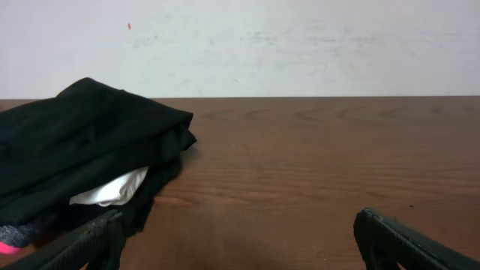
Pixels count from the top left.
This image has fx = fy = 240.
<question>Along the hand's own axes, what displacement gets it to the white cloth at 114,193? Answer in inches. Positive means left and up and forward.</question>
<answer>[5.0, -3.4, 4.8]</answer>
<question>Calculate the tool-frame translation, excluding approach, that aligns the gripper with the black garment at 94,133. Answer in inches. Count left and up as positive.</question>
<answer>[6.7, -1.9]</answer>
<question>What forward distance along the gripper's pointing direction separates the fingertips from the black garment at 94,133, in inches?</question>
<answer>7.1</answer>
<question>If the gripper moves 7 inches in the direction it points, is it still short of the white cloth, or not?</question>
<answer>No.</answer>
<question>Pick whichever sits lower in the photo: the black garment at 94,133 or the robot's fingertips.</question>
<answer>The robot's fingertips.</answer>
